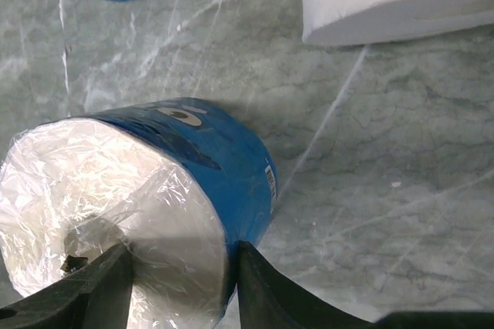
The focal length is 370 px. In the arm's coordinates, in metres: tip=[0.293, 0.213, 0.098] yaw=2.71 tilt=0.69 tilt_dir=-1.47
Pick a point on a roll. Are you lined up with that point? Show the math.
Roll: at (116, 177)
Where the gripper would land if lowered vertically: (184, 247)
Error right in the picture ≈ -0.018 m
Error up in the picture ≈ 0.031 m
Picture right, in the arm's axes = (cos(yaw), sin(yaw)) = (cos(2.71), sin(2.71)) = (-0.908, 0.418)
Picture up, in the arm's axes = (-sin(yaw), cos(yaw)) = (-0.418, -0.908)
Move = error right * picture right + error up * picture up = -0.018 * (-0.908, 0.418) + 0.031 * (-0.418, -0.908) = (0.003, -0.036) m
Target = tip + move = (0.293, 0.213) + (0.003, -0.036) = (0.296, 0.177) m
Length of the move = sqrt(0.003^2 + (-0.036)^2) = 0.036 m
Lined up (within 0.02 m)? 0.036 >= 0.02, so no
